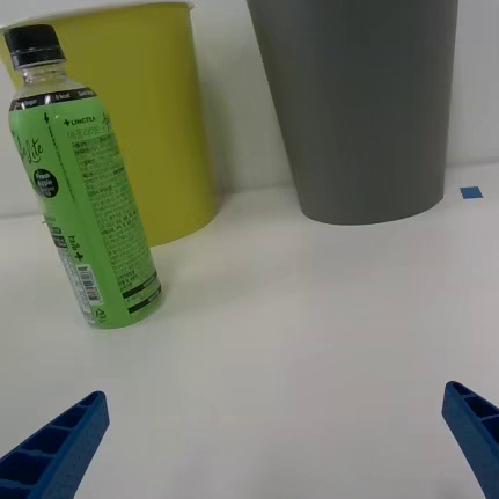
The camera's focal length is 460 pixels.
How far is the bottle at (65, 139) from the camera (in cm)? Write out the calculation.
Physical size ≈ 20.4 cm
Edges: (25, 27), (132, 322)
Size in pixels = √((132 − 25)² + (322 − 27)²) = 314 px
Depth = focal length × physical size / size in pixels = 460 × 20.4 / 314 = 29.9 cm
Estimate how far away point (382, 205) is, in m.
0.440
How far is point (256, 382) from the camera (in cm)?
26.1
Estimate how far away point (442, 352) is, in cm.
25.8
